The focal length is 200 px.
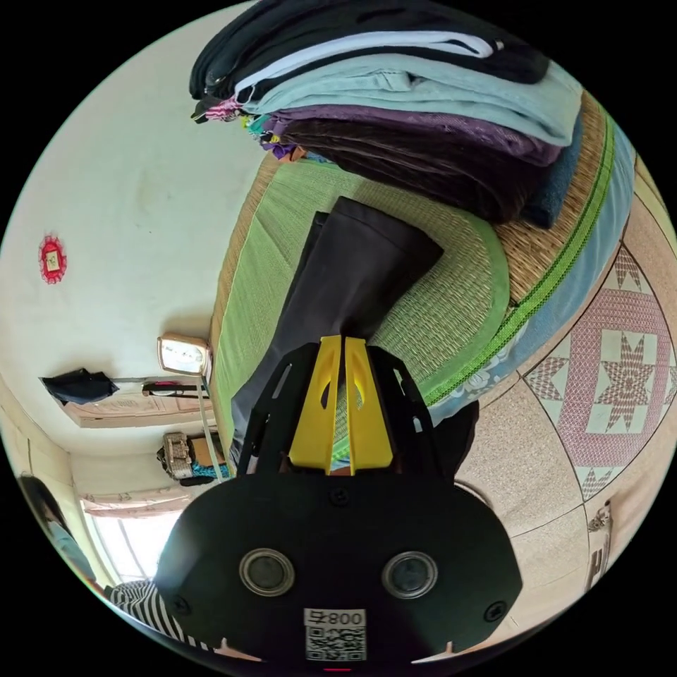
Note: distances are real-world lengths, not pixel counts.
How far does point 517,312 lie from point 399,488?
0.156 meters

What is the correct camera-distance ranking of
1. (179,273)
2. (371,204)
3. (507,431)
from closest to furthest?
1. (371,204)
2. (507,431)
3. (179,273)

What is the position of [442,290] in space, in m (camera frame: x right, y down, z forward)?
(0.091, -0.049, 0.166)

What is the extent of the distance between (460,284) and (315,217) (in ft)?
0.793

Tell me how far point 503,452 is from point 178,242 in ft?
5.125

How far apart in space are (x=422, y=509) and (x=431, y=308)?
0.548ft

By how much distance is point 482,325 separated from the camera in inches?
5.53

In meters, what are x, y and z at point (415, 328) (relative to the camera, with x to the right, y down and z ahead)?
(0.071, -0.014, 0.188)

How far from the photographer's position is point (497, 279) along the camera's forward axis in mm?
127

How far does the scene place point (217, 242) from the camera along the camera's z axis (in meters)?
0.754

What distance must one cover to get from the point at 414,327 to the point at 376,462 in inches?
6.00

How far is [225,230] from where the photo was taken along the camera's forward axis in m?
0.735

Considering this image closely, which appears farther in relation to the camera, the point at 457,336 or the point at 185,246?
the point at 185,246

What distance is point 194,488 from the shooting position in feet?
6.063

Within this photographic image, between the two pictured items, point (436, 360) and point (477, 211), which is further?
point (436, 360)

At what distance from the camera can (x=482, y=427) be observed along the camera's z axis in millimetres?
580

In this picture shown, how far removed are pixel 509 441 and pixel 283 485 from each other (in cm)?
80.3

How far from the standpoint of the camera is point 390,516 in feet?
0.128

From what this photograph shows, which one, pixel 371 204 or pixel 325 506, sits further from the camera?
pixel 371 204

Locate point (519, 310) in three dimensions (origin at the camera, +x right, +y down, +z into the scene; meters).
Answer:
(0.138, -0.025, 0.118)

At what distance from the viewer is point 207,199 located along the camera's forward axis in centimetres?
58.7

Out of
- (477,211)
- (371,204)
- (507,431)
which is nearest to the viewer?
(477,211)

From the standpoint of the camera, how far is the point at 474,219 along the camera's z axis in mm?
135
